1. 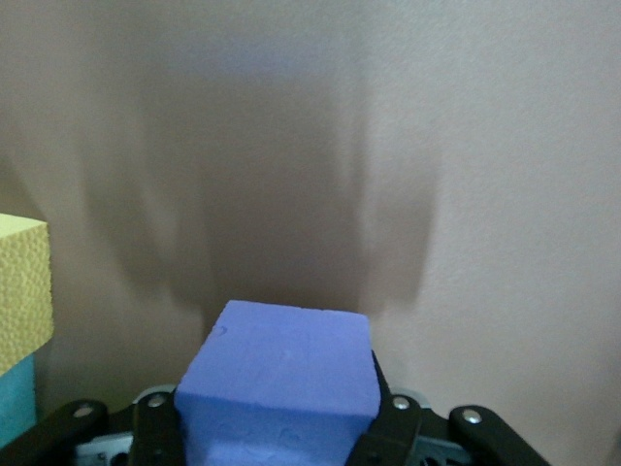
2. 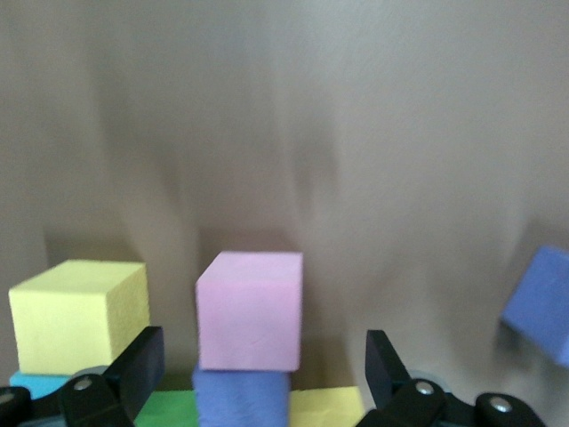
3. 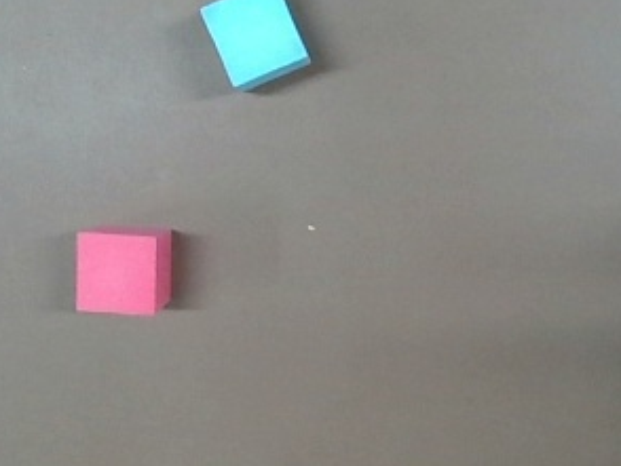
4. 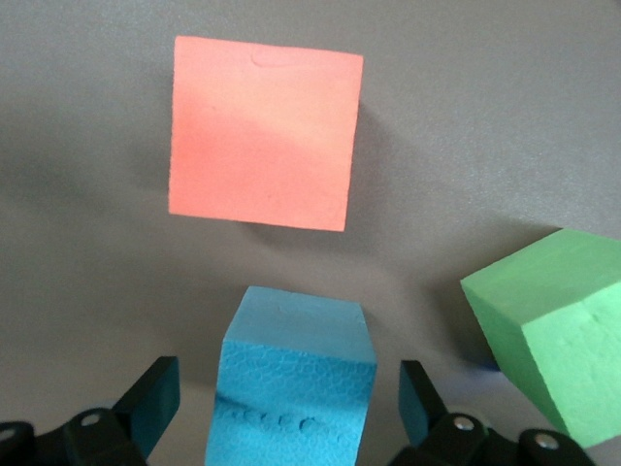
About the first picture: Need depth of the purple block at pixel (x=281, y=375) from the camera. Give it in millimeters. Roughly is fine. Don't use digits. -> One hundred fourteen millimetres
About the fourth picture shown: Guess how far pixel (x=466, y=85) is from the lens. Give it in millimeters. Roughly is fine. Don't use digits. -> One hundred seventy-five millimetres
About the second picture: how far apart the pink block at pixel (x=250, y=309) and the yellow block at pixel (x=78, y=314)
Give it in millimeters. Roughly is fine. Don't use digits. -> One hundred ten millimetres
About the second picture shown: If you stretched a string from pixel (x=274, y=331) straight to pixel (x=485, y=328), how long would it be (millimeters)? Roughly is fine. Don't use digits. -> One hundred seventy-five millimetres
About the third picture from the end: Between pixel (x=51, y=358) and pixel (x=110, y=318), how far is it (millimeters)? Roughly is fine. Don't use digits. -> Forty-eight millimetres
